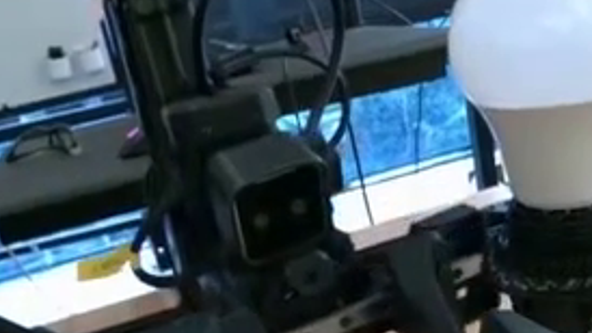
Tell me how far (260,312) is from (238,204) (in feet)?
0.16

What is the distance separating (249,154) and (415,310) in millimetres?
104

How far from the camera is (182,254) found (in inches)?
16.25

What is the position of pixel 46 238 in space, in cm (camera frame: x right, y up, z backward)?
(-35.0, -10.2, -97.4)

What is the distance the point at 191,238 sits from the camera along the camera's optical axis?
1.299ft

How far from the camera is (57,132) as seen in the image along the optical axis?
52.83 inches

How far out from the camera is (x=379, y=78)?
106.2 centimetres

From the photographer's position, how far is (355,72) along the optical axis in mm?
1052

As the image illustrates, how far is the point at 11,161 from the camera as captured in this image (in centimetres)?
122.9

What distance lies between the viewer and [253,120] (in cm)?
36.5

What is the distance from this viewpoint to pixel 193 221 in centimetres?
38.0

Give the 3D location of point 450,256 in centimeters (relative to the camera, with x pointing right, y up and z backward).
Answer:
(7.3, -4.3, -33.3)

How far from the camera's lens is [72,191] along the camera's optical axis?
3.171 feet

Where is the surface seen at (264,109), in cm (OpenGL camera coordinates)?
(-1.6, 2.9, -37.0)
